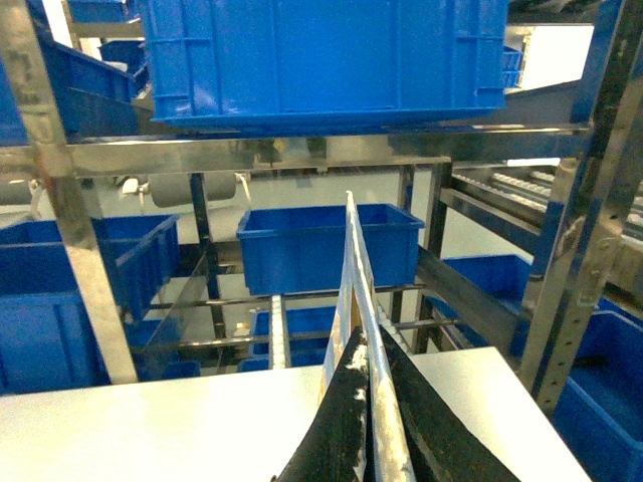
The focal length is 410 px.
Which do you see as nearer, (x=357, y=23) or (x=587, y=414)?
(x=357, y=23)

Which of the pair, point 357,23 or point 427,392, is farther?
point 357,23

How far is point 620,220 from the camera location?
2.005 ft

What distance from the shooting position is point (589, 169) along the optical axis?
0.54 meters

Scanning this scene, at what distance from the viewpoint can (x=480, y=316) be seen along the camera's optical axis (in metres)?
0.88

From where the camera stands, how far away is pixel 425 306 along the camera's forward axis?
1422mm

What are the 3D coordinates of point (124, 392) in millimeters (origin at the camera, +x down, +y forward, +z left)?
(202, 572, 295)

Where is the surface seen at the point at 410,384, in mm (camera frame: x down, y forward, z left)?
(25, 75, -15)

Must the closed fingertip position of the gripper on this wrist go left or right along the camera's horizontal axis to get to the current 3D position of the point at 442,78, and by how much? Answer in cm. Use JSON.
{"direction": "right", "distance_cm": 11.9}

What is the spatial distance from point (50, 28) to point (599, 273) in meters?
0.81

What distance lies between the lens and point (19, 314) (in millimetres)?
600

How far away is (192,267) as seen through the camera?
49.51 inches

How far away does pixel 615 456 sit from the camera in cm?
79.5

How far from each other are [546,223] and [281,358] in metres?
0.50

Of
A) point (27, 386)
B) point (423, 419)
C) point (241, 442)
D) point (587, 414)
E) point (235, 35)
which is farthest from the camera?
point (587, 414)

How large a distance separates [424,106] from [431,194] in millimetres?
806

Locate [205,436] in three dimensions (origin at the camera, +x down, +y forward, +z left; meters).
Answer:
(0.237, 0.513, 0.160)

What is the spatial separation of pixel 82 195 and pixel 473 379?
574 mm

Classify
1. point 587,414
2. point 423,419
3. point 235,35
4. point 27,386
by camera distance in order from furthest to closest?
point 587,414
point 27,386
point 235,35
point 423,419

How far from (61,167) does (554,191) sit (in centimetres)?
63.0

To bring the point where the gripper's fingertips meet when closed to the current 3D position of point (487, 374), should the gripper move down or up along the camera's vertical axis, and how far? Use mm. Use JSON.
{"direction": "down", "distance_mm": 164}

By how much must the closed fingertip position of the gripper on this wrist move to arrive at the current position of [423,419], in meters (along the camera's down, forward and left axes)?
(0.006, -0.032, -0.007)

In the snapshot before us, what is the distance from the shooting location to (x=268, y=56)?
16.99 inches

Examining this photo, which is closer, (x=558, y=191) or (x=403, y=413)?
(x=403, y=413)

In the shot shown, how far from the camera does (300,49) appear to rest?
43.5 centimetres

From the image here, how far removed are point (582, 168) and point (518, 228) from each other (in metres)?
0.33

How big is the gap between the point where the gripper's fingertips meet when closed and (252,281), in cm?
93.4
